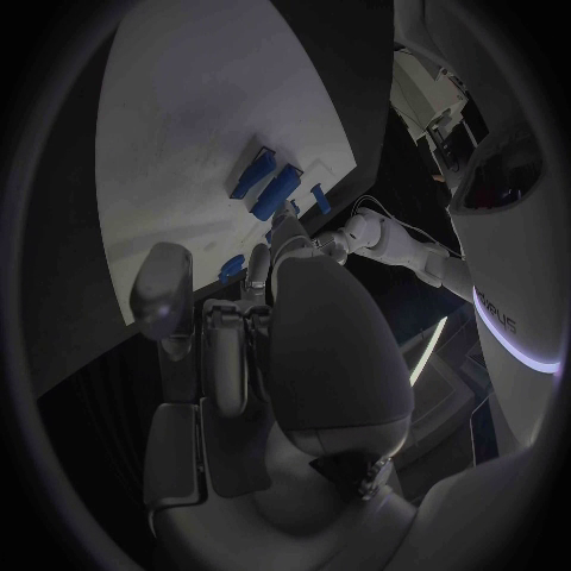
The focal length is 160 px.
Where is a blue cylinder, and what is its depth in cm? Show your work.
Position in the image: (288, 179)
Edges: (255, 216), (296, 170)
Size in pixels = √((296 − 255)² + (216 − 170)²) = 62 px
True size ≈ 6.3 cm
Distance = focal length × true size ÷ size in pixels = 160 × 6.3 ÷ 62 = 16.3 cm
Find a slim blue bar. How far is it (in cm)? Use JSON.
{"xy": [262, 165], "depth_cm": 12.3}
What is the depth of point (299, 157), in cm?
17.5
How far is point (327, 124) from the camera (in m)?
0.143
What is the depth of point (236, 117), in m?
0.089
